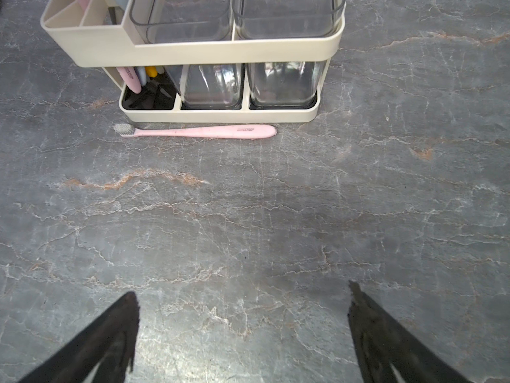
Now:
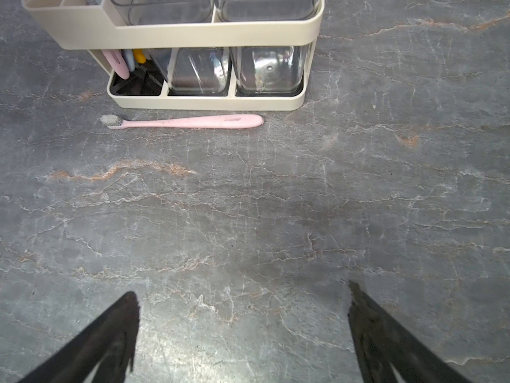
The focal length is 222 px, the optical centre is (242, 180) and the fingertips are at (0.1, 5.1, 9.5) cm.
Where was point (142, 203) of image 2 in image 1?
[155, 212]
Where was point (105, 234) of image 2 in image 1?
[117, 243]
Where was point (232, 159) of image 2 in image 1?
[245, 170]
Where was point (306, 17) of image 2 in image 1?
[326, 35]
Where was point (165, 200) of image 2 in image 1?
[177, 209]
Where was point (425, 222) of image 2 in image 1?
[441, 236]
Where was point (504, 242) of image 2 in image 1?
out of view
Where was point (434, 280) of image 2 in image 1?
[450, 296]
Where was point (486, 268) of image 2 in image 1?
[504, 284]
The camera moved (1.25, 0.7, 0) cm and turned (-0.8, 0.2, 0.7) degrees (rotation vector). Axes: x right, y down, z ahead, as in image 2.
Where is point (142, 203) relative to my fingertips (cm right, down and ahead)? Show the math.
Match in image 1: (155, 212)
Lens distortion: small, but non-square pixels can throw off triangulation
Depth ≈ 23.5 cm
Right of the camera ≈ -10.5 cm
Down from the camera ≈ 2.3 cm
From the fingertips = (right, down, depth) - fingertips = (-10.5, 2.3, 23.5) - (0.1, 5.1, 9.5) = (-10.6, -2.8, 14.0) cm
If I closed now, would that point be between the fingertips? no
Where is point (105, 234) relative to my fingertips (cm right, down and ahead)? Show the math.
Match in image 1: (117, 243)
Lens distortion: small
Without the rotation = (117, 243) rotated by (0.8, -0.2, -0.7) degrees = (117, 241)
Shift in x = 117 - 105 = 12 px
Pixels from centre = 117 - 242 = -125 px
Depth = (focal length · move right - pixels from centre · move ahead) / shift = (222 · 1.25 - (-125) · 0) / 12 = (277.5 - 0) / 12 = 277.5 / 12 = 23.1 cm
Right of the camera ≈ -14.2 cm
Down from the camera ≈ 5.3 cm
From the fingertips = (right, down, depth) - fingertips = (-14.2, 5.3, 23.1) - (0.1, 5.1, 9.5) = (-14.3, 0.2, 13.6) cm
If I closed now, would that point be between the fingertips? no
